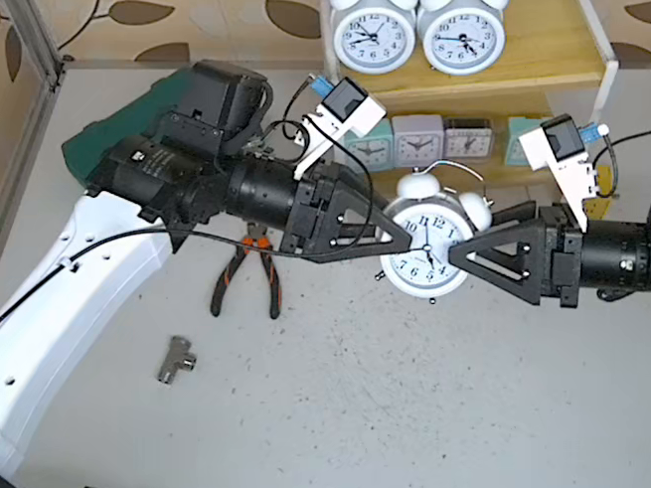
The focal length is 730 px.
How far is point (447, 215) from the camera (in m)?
0.61
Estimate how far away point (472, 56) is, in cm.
74.3
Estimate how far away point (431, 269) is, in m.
0.62
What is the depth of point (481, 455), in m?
0.84
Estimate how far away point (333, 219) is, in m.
0.58
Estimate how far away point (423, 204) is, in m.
0.61
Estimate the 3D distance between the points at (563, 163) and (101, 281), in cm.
36.1
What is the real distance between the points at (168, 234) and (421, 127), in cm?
41.1
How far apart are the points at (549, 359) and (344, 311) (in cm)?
26.4
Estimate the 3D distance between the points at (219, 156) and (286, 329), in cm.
43.3
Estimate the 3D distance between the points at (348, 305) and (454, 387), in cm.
16.9
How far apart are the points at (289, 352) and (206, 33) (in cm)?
55.9
